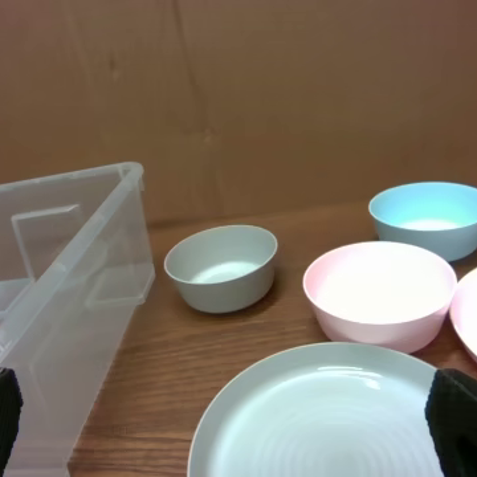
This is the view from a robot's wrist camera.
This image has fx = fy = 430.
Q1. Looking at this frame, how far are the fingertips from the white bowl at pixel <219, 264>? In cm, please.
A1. 41.5

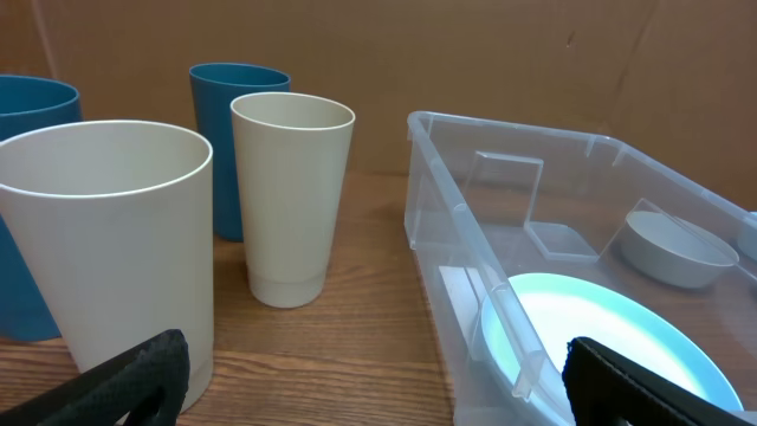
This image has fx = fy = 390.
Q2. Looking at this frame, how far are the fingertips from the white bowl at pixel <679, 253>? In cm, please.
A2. 41.5

